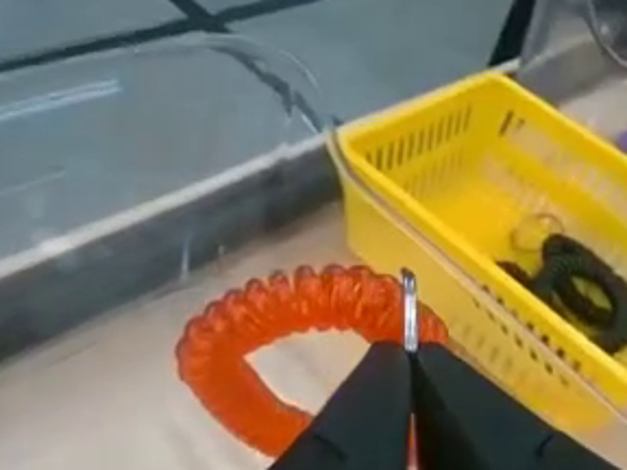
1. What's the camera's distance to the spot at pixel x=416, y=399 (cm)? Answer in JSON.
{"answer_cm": 9.0}
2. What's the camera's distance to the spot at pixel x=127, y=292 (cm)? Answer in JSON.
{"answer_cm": 28.3}
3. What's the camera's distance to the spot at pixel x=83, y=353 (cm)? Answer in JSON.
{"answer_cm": 26.0}
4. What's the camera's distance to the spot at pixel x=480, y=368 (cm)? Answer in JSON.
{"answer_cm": 28.5}
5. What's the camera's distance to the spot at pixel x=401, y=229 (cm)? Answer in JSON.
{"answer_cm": 27.3}
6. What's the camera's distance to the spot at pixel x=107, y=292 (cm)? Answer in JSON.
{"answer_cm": 28.0}
